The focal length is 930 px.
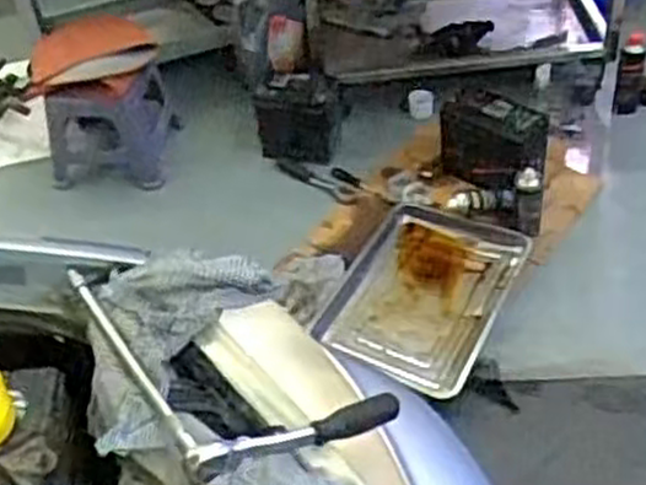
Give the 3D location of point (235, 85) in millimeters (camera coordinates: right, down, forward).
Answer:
(-227, -407, 2392)

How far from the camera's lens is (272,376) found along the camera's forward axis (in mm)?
899

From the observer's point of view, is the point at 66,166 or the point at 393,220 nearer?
the point at 393,220

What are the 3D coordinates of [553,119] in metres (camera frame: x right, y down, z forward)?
(0.528, -0.283, 2.141)

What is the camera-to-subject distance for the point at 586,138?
7.056 feet

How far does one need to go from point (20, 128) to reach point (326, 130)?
82.3 centimetres

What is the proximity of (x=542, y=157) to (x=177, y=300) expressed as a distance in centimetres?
135.8

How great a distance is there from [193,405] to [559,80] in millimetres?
1552

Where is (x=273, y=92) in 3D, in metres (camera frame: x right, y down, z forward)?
(-0.130, -0.392, 2.418)

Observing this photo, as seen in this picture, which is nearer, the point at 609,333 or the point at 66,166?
the point at 609,333

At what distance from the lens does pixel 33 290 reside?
953 millimetres

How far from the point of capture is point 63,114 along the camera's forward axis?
2.325 metres

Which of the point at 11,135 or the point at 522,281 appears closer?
the point at 522,281

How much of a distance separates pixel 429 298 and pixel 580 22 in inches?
32.11

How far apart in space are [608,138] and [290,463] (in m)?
1.560

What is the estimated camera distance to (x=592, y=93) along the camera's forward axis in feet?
6.974

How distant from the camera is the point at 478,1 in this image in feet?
7.713

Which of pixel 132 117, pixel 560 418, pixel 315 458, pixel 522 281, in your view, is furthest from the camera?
pixel 132 117

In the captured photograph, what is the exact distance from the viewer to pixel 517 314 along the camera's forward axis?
6.173ft

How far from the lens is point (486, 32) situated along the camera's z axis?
2250 millimetres

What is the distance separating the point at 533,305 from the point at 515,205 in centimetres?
24.8

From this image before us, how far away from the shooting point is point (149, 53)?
2250 mm

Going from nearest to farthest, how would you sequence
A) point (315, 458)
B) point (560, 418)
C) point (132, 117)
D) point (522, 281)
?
point (315, 458) < point (560, 418) < point (522, 281) < point (132, 117)
